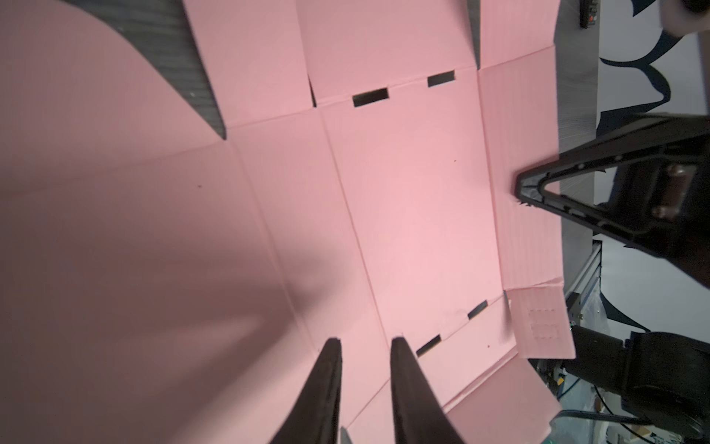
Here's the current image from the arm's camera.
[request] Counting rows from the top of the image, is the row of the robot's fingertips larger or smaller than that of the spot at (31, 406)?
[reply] smaller
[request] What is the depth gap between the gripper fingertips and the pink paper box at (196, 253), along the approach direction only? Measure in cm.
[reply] 0.8
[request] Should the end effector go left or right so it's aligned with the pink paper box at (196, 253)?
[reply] left
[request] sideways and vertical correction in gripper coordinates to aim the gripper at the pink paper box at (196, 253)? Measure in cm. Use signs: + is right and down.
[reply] (-5.7, -3.8)
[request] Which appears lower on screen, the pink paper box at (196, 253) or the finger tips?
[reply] the finger tips
